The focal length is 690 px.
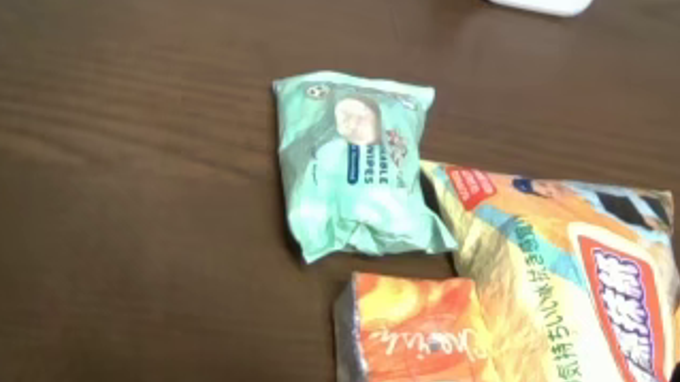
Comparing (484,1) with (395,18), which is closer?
(395,18)

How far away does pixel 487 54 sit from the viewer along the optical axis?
444 millimetres

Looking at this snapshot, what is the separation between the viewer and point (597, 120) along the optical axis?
427 mm

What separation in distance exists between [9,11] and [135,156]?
0.399ft

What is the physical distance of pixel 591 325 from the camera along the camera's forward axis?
240 millimetres

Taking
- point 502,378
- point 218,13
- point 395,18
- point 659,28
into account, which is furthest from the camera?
point 659,28

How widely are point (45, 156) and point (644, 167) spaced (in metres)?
0.32

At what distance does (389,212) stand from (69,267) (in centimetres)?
12.8

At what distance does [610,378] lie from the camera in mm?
229

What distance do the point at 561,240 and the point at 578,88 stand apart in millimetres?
212

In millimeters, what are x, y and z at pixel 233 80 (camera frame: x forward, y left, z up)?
(361, 56, 58)

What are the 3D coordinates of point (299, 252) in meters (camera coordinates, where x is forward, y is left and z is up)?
(0.294, 0.017, -0.026)

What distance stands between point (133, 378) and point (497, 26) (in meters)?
0.35

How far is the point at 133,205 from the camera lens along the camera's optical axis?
0.941 feet

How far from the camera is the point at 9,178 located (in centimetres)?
27.9

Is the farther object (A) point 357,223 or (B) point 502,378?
(A) point 357,223

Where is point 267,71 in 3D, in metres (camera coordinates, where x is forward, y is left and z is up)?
(0.373, 0.040, 0.065)

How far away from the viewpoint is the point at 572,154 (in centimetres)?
39.5

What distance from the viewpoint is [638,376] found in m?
0.23

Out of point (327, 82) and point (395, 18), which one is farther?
point (395, 18)

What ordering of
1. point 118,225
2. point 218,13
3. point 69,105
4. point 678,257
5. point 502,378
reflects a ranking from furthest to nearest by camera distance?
point 218,13, point 678,257, point 69,105, point 118,225, point 502,378

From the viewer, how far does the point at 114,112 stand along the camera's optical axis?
0.32m

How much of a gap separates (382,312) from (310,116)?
0.358ft
